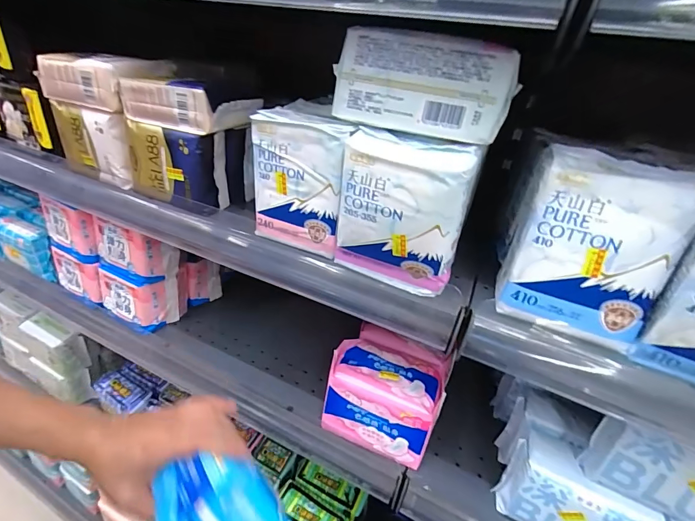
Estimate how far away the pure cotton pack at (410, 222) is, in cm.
31.5
